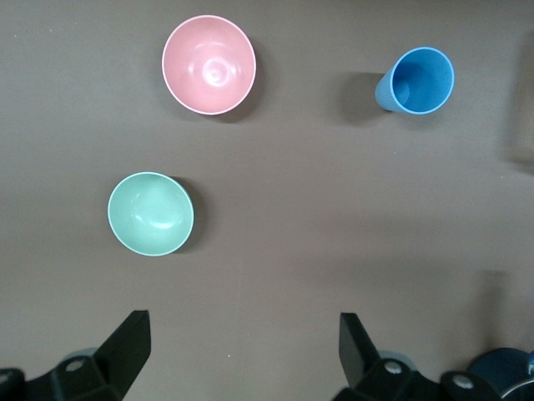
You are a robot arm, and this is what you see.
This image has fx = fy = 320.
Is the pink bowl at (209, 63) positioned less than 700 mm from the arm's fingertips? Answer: Yes
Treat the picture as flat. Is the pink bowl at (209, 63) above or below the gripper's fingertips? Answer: Above
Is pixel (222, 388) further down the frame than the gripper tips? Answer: Yes
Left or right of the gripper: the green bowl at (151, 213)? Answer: Left
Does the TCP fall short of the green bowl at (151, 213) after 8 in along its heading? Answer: Yes
